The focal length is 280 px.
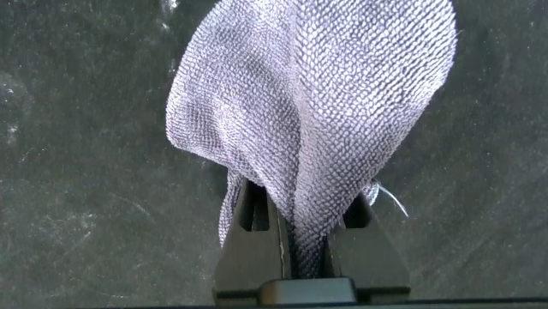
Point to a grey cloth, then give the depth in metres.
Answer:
[317, 112], 0.077 metres

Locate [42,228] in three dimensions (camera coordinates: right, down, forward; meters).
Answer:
(-0.114, 0.038, 0.138)

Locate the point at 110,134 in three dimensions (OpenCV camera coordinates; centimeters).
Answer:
(-7.1, -0.9, 12.3)

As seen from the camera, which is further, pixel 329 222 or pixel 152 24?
pixel 152 24

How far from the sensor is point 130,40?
112 millimetres

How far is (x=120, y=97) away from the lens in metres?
0.118

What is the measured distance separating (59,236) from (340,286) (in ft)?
0.472

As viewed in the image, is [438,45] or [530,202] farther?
[530,202]

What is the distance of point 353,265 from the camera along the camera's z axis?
0.076 metres

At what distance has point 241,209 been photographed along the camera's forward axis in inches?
3.71

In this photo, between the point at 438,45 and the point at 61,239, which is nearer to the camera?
the point at 438,45

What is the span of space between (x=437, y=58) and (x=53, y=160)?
0.156 meters

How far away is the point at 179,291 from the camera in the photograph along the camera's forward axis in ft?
0.504

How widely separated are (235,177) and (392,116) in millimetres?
68

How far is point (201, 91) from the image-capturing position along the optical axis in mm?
101

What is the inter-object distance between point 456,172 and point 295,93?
0.108 metres

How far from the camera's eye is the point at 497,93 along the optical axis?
12.7 centimetres

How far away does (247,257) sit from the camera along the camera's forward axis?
0.079 metres
